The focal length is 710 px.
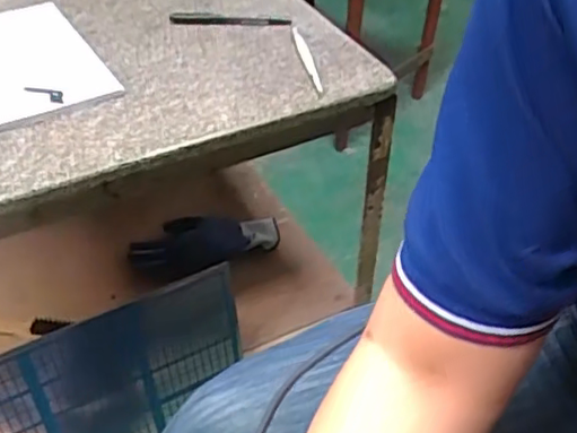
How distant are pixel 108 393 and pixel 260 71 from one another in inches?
16.16

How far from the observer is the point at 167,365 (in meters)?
0.848

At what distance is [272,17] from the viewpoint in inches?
33.68

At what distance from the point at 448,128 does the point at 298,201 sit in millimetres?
1123

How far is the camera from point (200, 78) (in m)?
0.745

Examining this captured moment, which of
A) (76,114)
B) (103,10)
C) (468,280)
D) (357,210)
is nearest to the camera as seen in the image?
(468,280)

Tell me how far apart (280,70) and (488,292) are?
49.8 cm

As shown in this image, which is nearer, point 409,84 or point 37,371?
point 37,371

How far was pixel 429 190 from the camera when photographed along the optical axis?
0.325 metres

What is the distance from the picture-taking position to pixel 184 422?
535 millimetres

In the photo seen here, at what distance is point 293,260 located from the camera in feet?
3.533

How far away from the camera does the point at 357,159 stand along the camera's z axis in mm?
1561

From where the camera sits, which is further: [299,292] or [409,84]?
[409,84]

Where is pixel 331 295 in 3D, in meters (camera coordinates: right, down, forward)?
(0.062, 0.114, 1.015)

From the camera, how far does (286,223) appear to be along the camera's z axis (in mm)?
1123

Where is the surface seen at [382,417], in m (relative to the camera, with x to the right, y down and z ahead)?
(0.048, 0.102, 0.356)

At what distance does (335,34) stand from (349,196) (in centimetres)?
67.5

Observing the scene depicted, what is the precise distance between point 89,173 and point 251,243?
0.480 metres

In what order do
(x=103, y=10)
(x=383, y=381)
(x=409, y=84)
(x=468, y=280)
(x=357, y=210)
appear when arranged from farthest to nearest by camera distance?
(x=409, y=84) → (x=357, y=210) → (x=103, y=10) → (x=383, y=381) → (x=468, y=280)

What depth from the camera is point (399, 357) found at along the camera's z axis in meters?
0.361

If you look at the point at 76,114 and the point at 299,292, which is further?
the point at 299,292

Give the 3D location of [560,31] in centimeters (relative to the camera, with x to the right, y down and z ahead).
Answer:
(9.8, -6.6, 25.7)

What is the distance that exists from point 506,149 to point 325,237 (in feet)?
3.562
